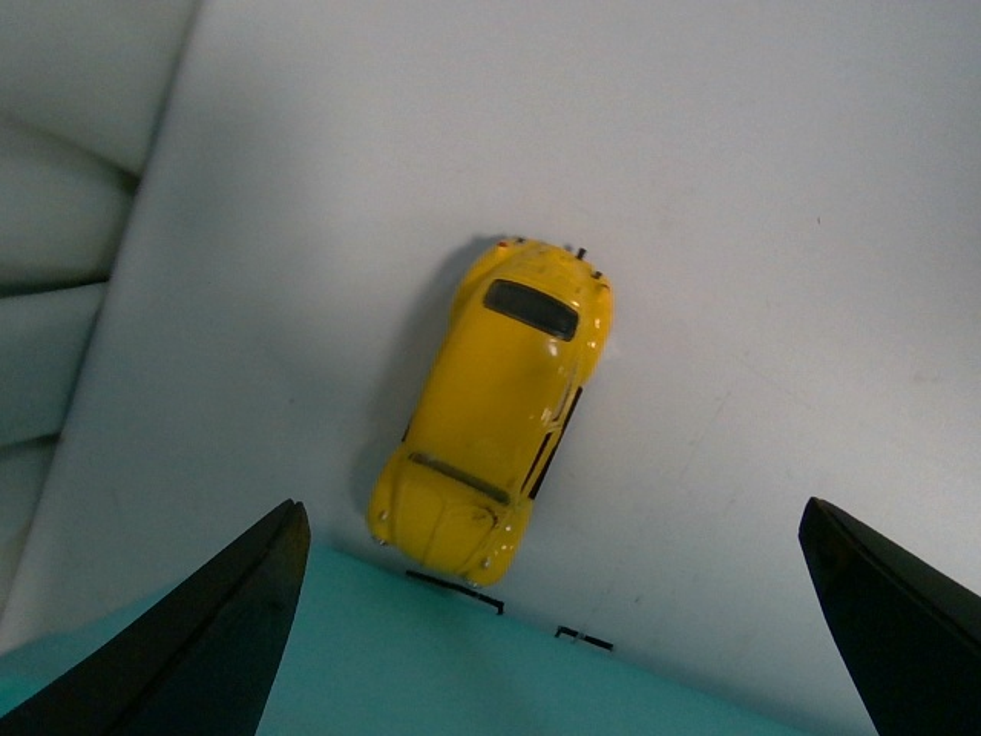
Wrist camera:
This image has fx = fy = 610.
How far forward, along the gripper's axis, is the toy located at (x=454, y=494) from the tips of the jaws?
~0.053 m
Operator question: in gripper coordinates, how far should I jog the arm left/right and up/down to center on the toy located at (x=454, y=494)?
0.019 m left, then 0.043 m down
